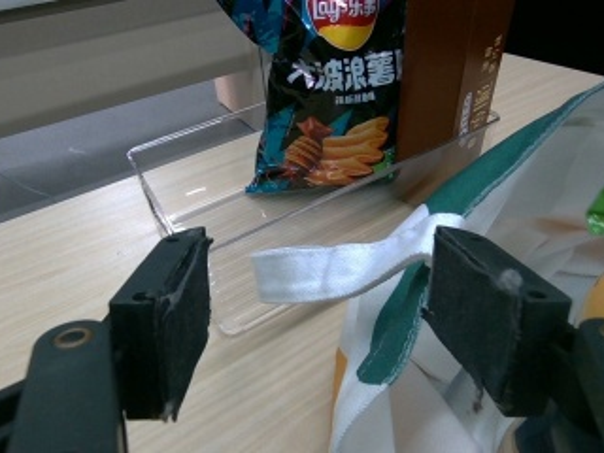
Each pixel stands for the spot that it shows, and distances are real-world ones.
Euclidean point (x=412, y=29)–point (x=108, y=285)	292 mm
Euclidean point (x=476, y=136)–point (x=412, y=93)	64 mm
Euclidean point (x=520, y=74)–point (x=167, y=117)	1820 mm
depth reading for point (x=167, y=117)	2062 mm
